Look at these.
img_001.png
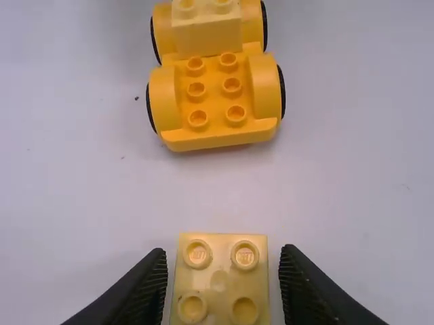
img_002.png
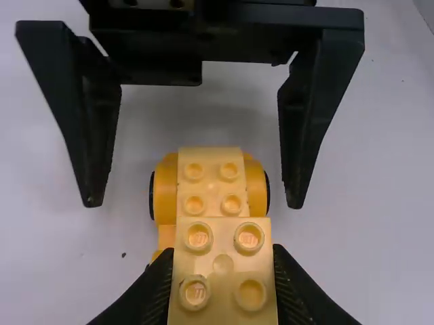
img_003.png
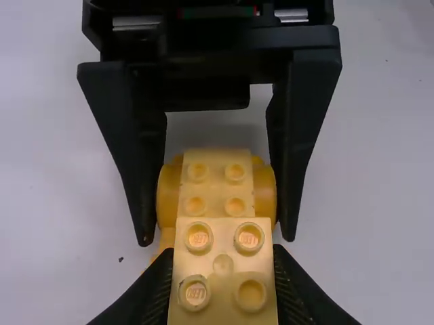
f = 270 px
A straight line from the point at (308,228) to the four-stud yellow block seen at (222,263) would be 0.078 m long.
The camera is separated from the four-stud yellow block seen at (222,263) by 0.082 m.
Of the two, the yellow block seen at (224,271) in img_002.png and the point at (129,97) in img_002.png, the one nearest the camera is the yellow block seen at (224,271) in img_002.png.
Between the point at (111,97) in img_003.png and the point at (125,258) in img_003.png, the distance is 0.080 m.
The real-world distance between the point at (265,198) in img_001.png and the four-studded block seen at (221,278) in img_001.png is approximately 0.043 m.
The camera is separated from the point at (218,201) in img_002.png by 0.116 m.
